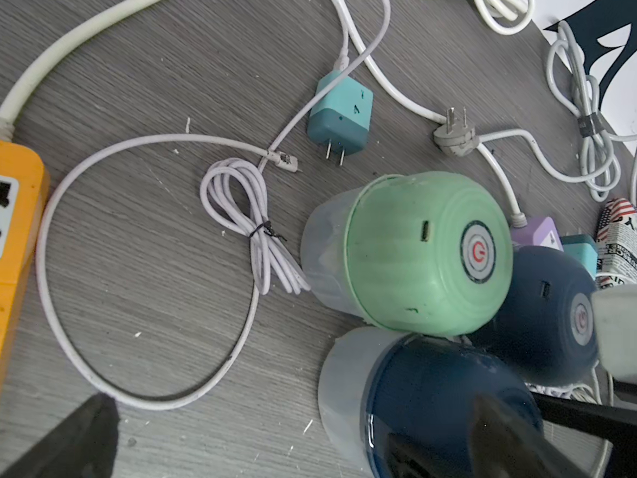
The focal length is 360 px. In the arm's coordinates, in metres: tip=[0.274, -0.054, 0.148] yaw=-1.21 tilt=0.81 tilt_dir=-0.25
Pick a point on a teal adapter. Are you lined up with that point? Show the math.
Teal adapter: pixel (341, 115)
Where the gripper would land if lowered straight down: (165, 341)
Offset right in the image ≈ 0.106 m
Offset up in the image ≈ 0.137 m
Image right, in the arm's axes = (cos(yaw), sin(yaw)) = (cos(-1.21), sin(-1.21)) = (0.353, -0.936)
Image up, in the arm's axes = (-sin(yaw), cos(yaw)) = (0.936, 0.353)
Move = offset right × image right + offset up × image up = 0.106 × (0.353, -0.936) + 0.137 × (0.936, 0.353) = (0.166, -0.051) m
New position = tip + move = (0.274, -0.054) + (0.166, -0.051) = (0.440, -0.105) m
Distance to move = √(0.166² + (-0.051)²) = 0.174 m
Lined up (within 0.02 m)? 0.174 ≥ 0.02, so no
